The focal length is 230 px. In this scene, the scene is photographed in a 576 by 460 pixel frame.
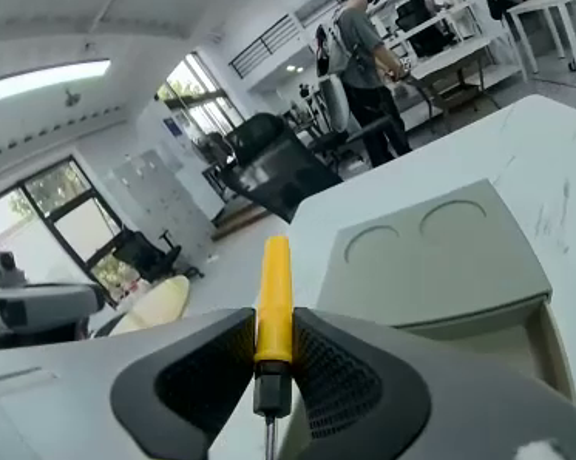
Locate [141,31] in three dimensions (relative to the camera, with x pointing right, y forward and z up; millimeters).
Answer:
(-1644, 1741, 2169)

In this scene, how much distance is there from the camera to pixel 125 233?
111.60 inches

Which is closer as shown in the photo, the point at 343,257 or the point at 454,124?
the point at 343,257

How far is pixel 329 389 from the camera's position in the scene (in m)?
0.079

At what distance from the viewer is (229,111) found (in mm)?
4814

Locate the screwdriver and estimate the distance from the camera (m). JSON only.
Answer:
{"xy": [274, 301], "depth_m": 0.126}

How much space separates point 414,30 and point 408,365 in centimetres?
277.7

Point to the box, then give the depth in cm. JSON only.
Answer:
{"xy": [445, 260], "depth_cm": 22.1}

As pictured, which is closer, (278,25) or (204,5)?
(204,5)

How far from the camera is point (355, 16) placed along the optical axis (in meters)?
1.158

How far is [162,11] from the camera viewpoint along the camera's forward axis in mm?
1801

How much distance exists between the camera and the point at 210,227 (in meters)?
3.904

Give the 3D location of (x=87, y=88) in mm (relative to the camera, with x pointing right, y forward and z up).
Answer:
(-2655, 2089, 1776)

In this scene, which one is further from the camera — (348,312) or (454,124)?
(454,124)

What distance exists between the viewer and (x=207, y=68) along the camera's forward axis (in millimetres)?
4477

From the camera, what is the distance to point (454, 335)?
191 mm

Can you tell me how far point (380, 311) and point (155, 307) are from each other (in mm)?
938

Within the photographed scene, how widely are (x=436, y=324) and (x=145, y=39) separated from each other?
335.6 cm

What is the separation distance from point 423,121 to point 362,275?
2.526 m
